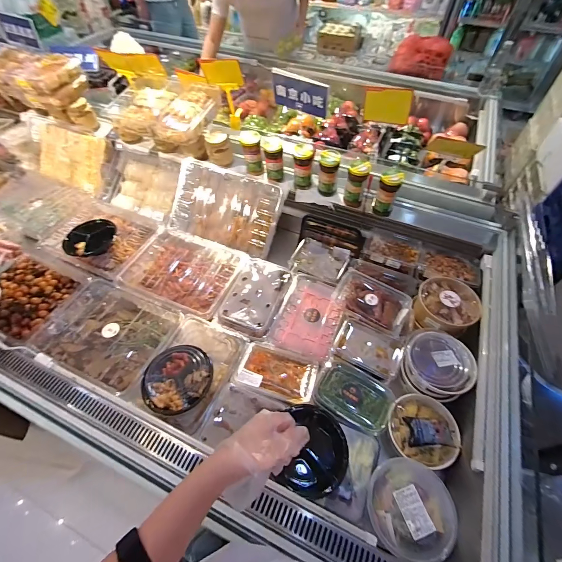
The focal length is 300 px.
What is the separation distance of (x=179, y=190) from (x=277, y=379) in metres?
0.75

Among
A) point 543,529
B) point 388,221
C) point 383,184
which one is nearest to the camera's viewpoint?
point 543,529

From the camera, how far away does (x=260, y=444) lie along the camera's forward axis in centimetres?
36.1

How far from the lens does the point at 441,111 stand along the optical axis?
196.7cm

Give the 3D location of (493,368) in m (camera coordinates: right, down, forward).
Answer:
(0.484, 0.199, 0.688)

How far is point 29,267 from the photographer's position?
1.02 metres

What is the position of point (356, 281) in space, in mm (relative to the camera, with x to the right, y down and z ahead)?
(228, 1, 913)

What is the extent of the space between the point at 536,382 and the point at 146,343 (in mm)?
977

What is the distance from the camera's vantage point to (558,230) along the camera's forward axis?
908 mm

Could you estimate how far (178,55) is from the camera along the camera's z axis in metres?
1.92

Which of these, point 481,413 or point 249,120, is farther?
point 249,120

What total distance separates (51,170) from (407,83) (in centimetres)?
216.9

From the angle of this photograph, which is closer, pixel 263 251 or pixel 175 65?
pixel 263 251

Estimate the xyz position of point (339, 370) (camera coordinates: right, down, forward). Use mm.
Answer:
(155, 237, 798)

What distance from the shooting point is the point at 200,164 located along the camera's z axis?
3.498 ft

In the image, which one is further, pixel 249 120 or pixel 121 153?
pixel 249 120

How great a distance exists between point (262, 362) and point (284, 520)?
1.170 ft

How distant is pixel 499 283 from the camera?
83.1cm

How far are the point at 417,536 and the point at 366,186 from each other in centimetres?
91.6

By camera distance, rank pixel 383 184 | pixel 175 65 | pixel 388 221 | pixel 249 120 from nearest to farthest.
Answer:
1. pixel 383 184
2. pixel 388 221
3. pixel 249 120
4. pixel 175 65

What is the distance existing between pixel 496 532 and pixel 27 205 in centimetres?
162.3

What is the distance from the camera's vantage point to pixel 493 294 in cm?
81.9

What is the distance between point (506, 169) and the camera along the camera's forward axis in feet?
5.02
